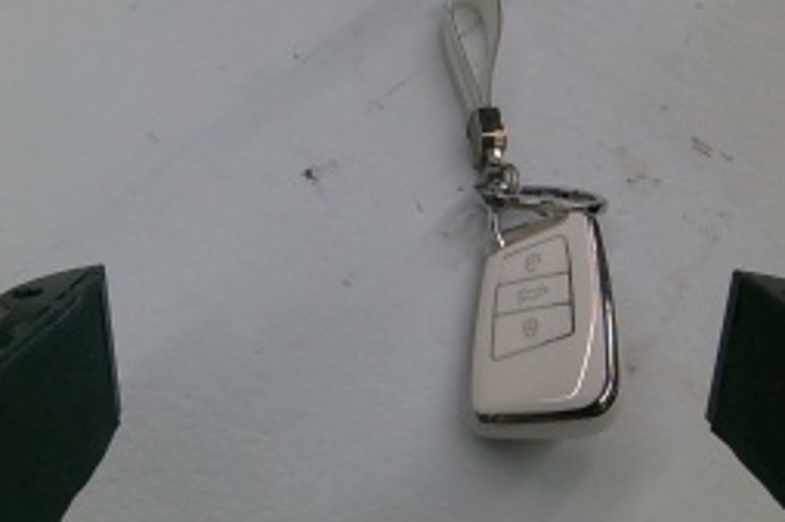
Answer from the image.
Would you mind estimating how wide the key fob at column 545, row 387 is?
About 3.6 centimeters

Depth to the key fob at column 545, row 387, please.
About 17.2 centimeters

